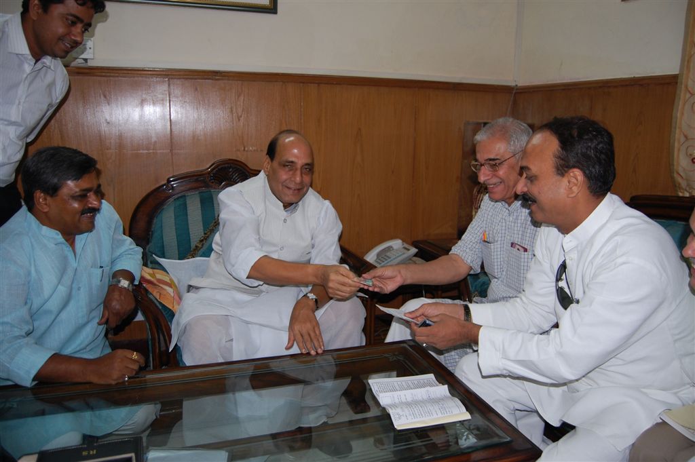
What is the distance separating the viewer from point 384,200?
3.80 metres

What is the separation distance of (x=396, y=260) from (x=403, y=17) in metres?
1.83

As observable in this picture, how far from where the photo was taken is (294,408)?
5.49 feet

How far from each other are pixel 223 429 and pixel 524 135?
6.15 ft

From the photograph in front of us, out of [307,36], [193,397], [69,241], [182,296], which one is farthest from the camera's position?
[307,36]

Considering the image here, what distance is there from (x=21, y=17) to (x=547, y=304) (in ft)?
9.00

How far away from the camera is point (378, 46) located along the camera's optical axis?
3613 millimetres

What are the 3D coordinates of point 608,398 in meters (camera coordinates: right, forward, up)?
(0.88, 1.65, -0.57)

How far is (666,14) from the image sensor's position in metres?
2.85

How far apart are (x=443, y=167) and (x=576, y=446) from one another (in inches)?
105

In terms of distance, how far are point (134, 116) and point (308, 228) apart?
1419 mm

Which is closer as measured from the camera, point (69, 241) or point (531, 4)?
point (69, 241)

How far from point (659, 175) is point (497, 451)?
236cm

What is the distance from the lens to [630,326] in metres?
1.58

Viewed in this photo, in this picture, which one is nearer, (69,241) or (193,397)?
(193,397)

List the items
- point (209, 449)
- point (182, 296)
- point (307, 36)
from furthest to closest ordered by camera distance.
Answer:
point (307, 36)
point (182, 296)
point (209, 449)

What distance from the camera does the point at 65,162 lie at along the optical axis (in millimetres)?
1953

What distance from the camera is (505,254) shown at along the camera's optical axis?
2562 mm

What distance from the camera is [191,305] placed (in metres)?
2.46

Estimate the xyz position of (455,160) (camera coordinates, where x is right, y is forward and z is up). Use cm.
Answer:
(87, 394, 57)

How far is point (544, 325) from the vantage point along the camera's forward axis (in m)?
2.12

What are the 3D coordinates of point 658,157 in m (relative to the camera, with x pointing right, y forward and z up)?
(1.89, 2.98, 0.45)

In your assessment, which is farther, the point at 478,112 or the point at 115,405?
the point at 478,112
